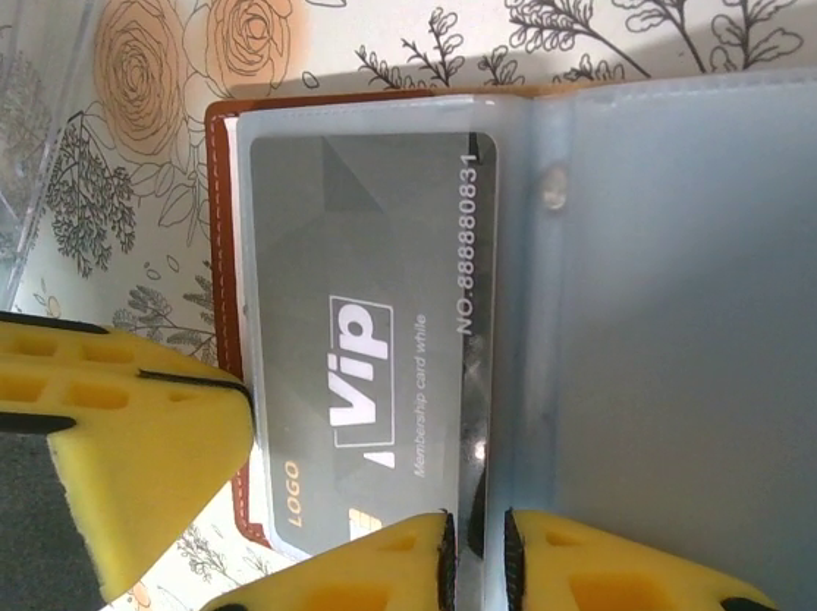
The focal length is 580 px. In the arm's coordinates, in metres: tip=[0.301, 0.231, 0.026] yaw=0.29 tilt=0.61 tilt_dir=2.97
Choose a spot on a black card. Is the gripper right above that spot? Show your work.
Black card: pixel (367, 261)
Where the gripper would land: (486, 532)
Offset right in the image ~ -0.023 m
Offset up in the image ~ 0.045 m
Image right, in the arm's axes = (cos(yaw), sin(yaw)) = (cos(0.29), sin(0.29)) = (0.958, 0.286)
Image up, in the arm's axes = (-sin(yaw), cos(yaw)) = (-0.286, 0.958)
Move = offset right * image right + offset up * image up = -0.023 * (0.958, 0.286) + 0.045 * (-0.286, 0.958) = (-0.035, 0.037) m
Target = tip + move = (0.301, 0.231) + (-0.035, 0.037) = (0.266, 0.268) m
Length of the move = sqrt((-0.035)**2 + 0.037**2) = 0.051 m
Lined up (within 0.02 m)? 0.051 >= 0.02, so no
